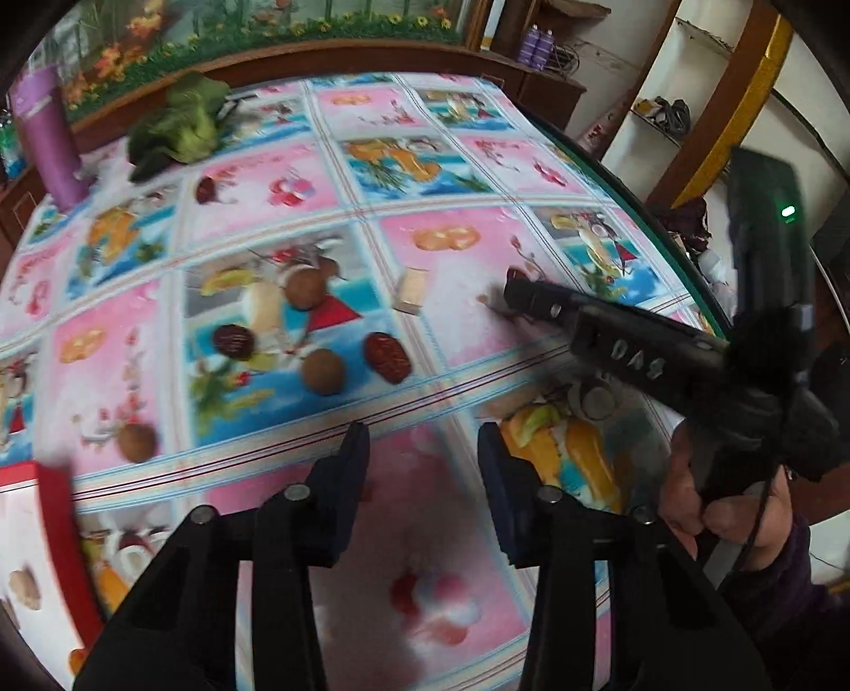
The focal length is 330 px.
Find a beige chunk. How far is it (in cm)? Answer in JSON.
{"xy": [411, 286], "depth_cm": 17.9}
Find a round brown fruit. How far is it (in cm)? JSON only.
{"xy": [323, 370], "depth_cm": 14.8}
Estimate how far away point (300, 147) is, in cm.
26.8
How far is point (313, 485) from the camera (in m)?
0.083
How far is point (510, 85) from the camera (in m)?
1.002
